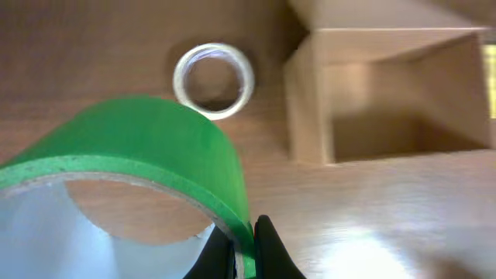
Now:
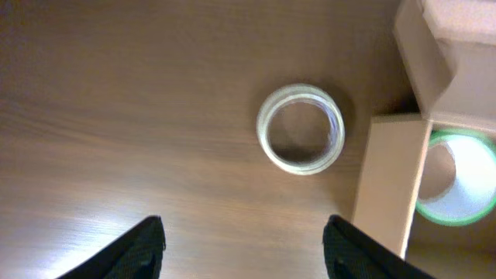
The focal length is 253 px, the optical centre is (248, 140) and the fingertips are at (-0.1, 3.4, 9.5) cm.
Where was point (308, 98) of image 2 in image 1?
[216, 53]
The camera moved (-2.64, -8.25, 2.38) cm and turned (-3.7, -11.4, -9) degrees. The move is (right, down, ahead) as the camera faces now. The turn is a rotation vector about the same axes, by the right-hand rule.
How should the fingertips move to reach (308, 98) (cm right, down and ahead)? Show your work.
Same point in image 1: (216, 53)
Lens distortion: small
Without the rotation = (216, 53) rotated by (3.7, 11.4, 9) degrees = (282, 34)
Shift in y = 34 - 98 = -64 px
Pixels from centre = 34 - 140 = -106 px
Depth = (focal length × move down - pixels from centre × move ahead) / shift = (253 × (-8.25) - (-106) × 2.38) / (-64) = (-2087.25 - (-252.28)) / (-64) = -1834.97 / (-64) = 28.7 cm
Right of the camera = (x - centre x) × depth / focal length = (308 - 248) × 28.7 / 253 = 6.8 cm
Down from the camera = (y - centre y) × depth / focal length = (98 - 140) × 28.7 / 253 = -4.8 cm
Offset = (right, down, depth) - fingertips = (6.8, -4.8, 28.7) - (-0.1, 3.4, 9.5) = (6.9, -8.2, 19.2) cm
Between the fingers? no
